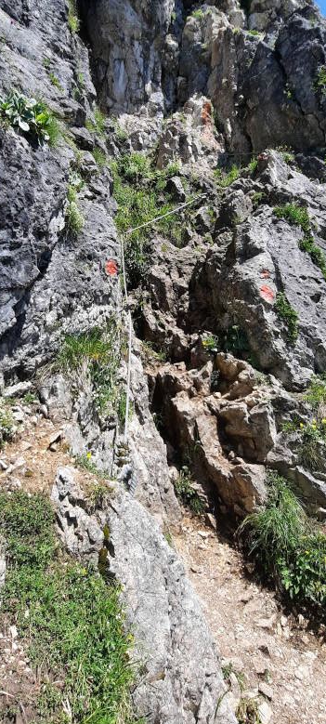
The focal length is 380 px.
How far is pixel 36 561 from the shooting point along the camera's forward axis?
143 inches

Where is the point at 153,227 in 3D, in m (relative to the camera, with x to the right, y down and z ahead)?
(-0.28, -4.04, 11.07)

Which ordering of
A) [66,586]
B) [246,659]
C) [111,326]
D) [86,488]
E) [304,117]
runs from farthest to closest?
[304,117], [111,326], [246,659], [86,488], [66,586]

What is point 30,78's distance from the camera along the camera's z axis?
7.05m

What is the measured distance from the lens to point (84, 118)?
9.29 meters

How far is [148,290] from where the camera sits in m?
9.87

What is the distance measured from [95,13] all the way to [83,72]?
523cm

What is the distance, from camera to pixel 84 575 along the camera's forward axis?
3831 millimetres

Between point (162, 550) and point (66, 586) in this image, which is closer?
point (66, 586)

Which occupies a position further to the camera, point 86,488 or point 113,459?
point 113,459

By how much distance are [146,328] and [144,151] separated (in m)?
8.57

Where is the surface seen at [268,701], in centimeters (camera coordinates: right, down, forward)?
(125, 400, 494)

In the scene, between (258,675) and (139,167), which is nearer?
(258,675)

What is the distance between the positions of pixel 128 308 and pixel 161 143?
860cm

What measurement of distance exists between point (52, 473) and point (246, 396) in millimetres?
4390

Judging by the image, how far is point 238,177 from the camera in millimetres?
12748

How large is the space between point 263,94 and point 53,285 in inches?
480

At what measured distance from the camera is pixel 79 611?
3533 mm

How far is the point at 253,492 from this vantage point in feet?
22.5

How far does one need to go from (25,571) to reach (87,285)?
4494 mm

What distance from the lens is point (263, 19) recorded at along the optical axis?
1631 cm

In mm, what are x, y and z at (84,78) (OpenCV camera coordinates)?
(-2535, -9108, 11461)

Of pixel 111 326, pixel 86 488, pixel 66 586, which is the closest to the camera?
pixel 66 586
